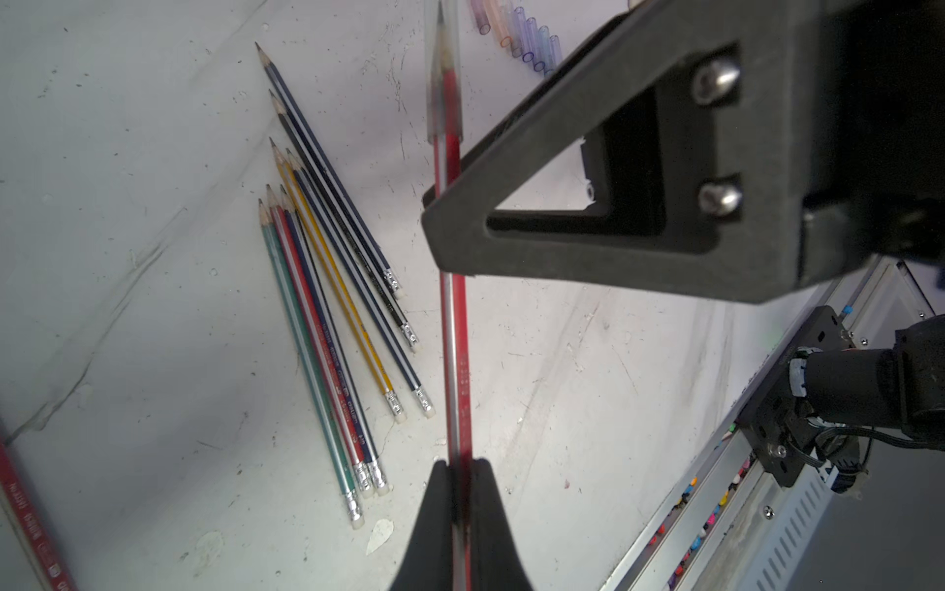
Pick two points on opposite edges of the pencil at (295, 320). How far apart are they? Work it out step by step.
Physical span ~ 19.0 cm
Edge pixels: (258, 201), (360, 526)
Apparent span = sqrt((360 - 258)**2 + (526 - 201)**2) = 341 px
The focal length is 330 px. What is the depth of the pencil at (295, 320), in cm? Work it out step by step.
Depth = focal length * physical span / apparent span = 330 * 19.0 / 341 = 18.4 cm
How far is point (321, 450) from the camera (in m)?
0.192
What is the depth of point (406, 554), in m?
0.064
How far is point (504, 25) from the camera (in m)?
0.303
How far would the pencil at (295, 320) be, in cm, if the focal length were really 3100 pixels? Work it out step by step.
Depth = focal length * physical span / apparent span = 3100 * 19.0 / 341 = 172.7 cm
